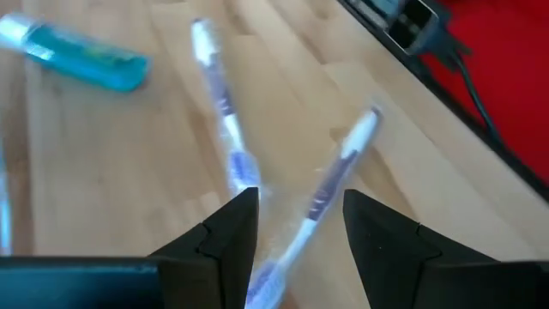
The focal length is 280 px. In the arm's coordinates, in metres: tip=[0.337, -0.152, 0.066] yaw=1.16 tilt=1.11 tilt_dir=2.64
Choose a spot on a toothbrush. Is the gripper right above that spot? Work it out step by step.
Toothbrush: at (268, 283)
Where the gripper would land: (278, 259)
Offset right in the picture ≈ -0.006 m
Offset up in the picture ≈ -0.014 m
Picture right, in the arm's axes = (cos(yaw), sin(yaw)) = (cos(1.16), sin(1.16)) = (0.399, 0.917)
Picture up, in the arm's axes = (-sin(yaw), cos(yaw)) = (-0.917, 0.399)
Move = offset right * picture right + offset up * picture up = -0.006 * (0.399, 0.917) + (-0.014) * (-0.917, 0.399) = (0.010, -0.011) m
New position = tip + move = (0.337, -0.152) + (0.010, -0.011) = (0.347, -0.163) m
Distance to move = sqrt(0.010^2 + (-0.011)^2) = 0.015 m
Lined up (within 0.02 m)? 0.015 < 0.02, so yes
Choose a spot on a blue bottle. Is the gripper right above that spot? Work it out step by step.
Blue bottle: at (104, 64)
Where the gripper would land: (278, 259)
Offset right in the picture ≈ -0.125 m
Offset up in the picture ≈ 0.114 m
Picture right, in the arm's axes = (cos(yaw), sin(yaw)) = (cos(1.16), sin(1.16)) = (0.399, 0.917)
Picture up, in the arm's axes = (-sin(yaw), cos(yaw)) = (-0.917, 0.399)
Move = offset right * picture right + offset up * picture up = -0.125 * (0.399, 0.917) + 0.114 * (-0.917, 0.399) = (-0.154, -0.069) m
New position = tip + move = (0.337, -0.152) + (-0.154, -0.069) = (0.183, -0.221) m
Distance to move = sqrt((-0.154)^2 + (-0.069)^2) = 0.169 m
Lined up (within 0.02 m)? 0.169 >= 0.02, so no
